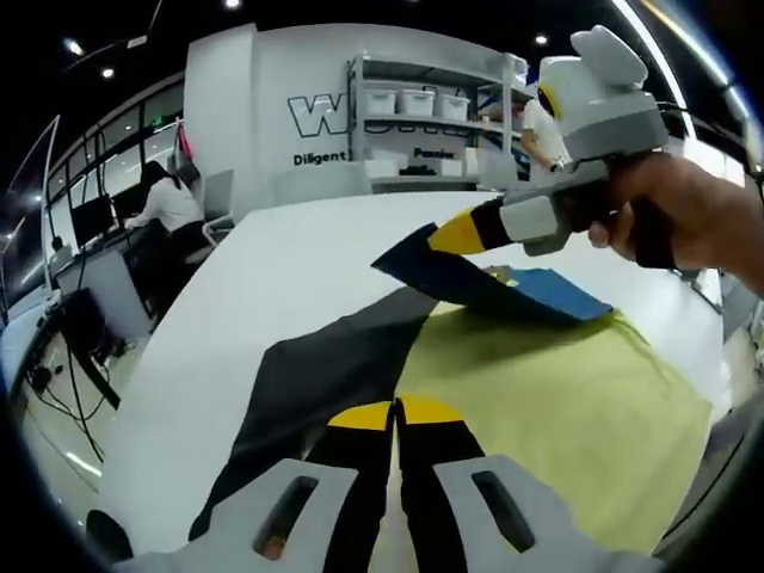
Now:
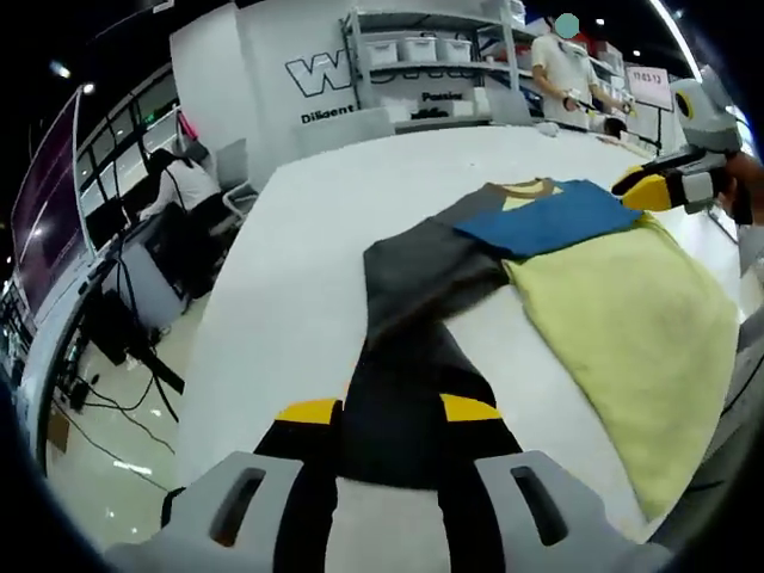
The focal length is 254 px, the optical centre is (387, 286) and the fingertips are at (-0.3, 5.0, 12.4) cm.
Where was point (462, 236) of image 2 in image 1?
[361, 351]
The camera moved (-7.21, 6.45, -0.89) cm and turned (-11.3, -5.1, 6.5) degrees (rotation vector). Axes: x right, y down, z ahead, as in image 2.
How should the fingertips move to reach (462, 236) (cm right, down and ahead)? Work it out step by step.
In image 1: (361, 351)
Lens distortion: small
Without the rotation = (361, 351) rotated by (11.3, 5.1, -6.5) degrees = (389, 301)
Disparity in x = 389 - 462 = -73 px
Pixels from centre = 389 - 387 = 2 px
Depth = (focal length · move right - pixels from centre · move ahead) / disparity = (254 · (-7.21) - 2 · (-0.89)) / (-73) = (-1831.34 - (-1.78)) / (-73) = -1829.56 / (-73) = 25.1 cm
Right of the camera ≈ 7.7 cm
Down from the camera ≈ -5.1 cm
From the fingertips = (right, down, depth) - fingertips = (7.7, -5.1, 25.1) - (-0.3, 5.0, 12.4) = (8.0, -10.1, 12.7) cm
Would closing now pinch that exact spot? no
